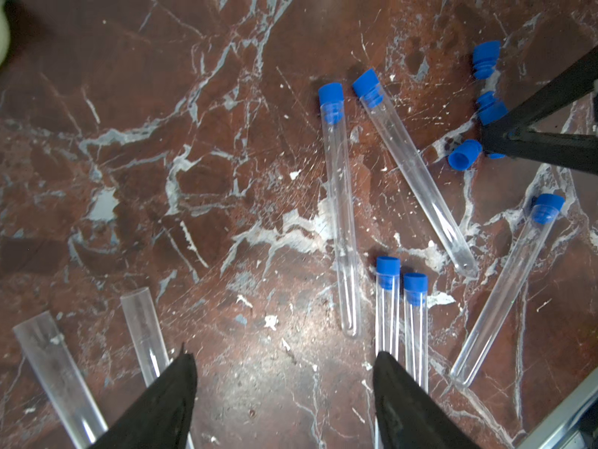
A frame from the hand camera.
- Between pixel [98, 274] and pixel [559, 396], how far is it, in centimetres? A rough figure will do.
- 39cm
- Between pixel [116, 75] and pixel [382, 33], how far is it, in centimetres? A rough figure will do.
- 18cm
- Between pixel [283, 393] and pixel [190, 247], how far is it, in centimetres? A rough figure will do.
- 11cm
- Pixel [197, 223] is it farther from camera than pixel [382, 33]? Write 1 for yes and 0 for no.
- 0
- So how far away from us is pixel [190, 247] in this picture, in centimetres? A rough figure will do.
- 16cm
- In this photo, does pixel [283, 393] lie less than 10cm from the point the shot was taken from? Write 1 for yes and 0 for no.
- 0
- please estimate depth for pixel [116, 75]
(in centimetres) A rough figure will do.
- 14cm
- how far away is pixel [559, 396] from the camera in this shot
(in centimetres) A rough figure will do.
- 24cm
